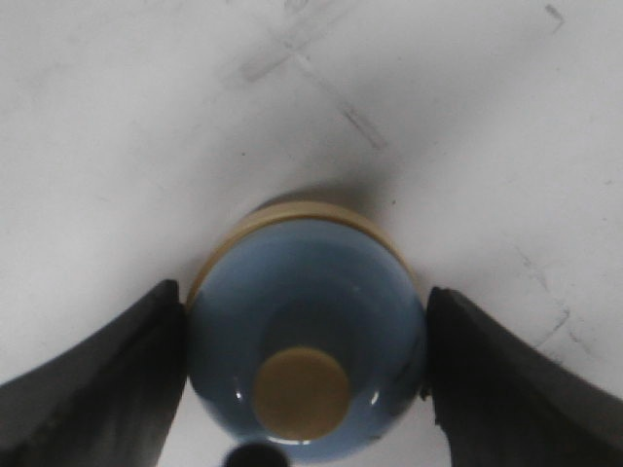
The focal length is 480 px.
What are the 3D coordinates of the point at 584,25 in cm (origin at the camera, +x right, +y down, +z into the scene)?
(8.4, -5.8, 14.9)

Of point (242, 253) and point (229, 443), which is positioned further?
point (229, 443)

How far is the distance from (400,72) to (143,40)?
7.9 cm

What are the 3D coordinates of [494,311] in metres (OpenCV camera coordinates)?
(0.056, 0.031, 0.148)

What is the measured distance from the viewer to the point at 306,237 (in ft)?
0.351

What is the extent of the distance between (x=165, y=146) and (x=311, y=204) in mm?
48

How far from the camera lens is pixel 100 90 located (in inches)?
5.69

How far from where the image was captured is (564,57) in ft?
0.488

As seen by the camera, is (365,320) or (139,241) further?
(139,241)

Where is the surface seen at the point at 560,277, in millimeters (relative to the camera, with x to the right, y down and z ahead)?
(77, 20, 149)

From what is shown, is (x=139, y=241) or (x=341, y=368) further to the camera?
(x=139, y=241)

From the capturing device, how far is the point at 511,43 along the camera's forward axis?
5.84 inches

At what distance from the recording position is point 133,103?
0.475 ft

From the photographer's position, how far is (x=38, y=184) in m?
0.144

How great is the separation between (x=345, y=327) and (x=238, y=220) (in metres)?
0.059

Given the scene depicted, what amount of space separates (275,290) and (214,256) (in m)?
0.030

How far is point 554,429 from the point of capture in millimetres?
70

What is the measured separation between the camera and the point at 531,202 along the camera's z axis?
148 millimetres

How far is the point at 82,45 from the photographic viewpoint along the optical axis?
0.474 ft

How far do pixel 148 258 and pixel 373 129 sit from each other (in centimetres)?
7.9
